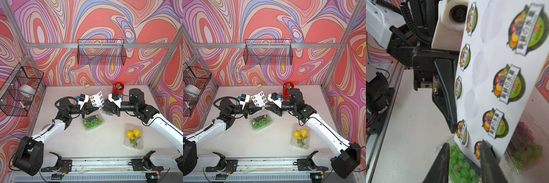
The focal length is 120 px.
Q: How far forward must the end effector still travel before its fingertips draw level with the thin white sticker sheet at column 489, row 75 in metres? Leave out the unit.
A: 0.010
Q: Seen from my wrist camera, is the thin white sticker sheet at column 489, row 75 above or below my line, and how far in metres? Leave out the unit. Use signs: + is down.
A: -0.054
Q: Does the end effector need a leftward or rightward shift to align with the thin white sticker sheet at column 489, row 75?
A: right
